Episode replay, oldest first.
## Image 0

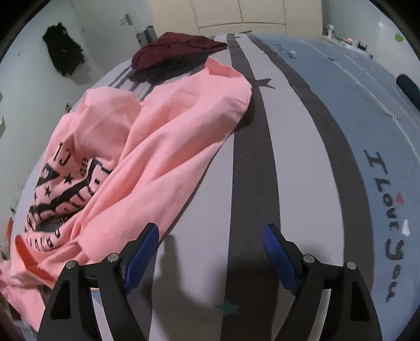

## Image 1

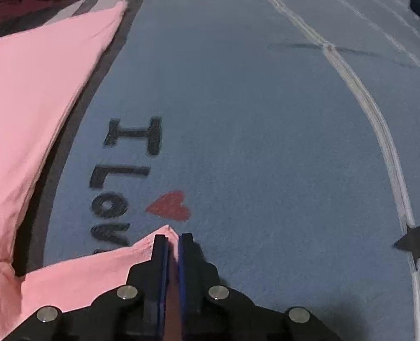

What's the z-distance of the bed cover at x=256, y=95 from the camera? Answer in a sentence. It's 190 mm away.
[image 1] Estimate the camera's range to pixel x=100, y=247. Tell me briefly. Close to 117 mm.
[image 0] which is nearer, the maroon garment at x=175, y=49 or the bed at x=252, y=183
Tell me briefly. the bed
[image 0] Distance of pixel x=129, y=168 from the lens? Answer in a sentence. Its depth is about 144 mm.
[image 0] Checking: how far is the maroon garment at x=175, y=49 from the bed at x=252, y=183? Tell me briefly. Best guess: 505 mm.
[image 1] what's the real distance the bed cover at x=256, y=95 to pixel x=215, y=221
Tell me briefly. roughly 108 mm
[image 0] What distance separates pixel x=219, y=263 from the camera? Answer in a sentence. It's 113 mm away.
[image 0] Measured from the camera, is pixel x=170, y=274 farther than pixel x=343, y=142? nope
